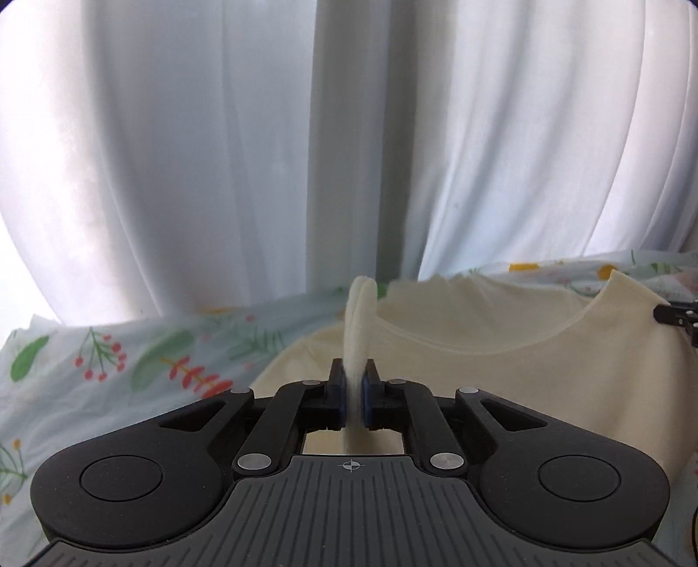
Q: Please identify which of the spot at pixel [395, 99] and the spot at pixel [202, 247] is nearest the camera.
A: The spot at pixel [395, 99]
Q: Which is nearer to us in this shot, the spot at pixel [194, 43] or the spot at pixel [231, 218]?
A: The spot at pixel [194, 43]
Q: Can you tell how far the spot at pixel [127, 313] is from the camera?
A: Roughly 34.4 centimeters
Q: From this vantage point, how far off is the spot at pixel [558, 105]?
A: Roughly 29.0 centimeters
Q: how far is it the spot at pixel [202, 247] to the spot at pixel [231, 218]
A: Roughly 4.4 centimeters
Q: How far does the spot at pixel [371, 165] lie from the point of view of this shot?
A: Roughly 30.1 centimeters
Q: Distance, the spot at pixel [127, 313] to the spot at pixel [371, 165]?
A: Roughly 34.2 centimeters
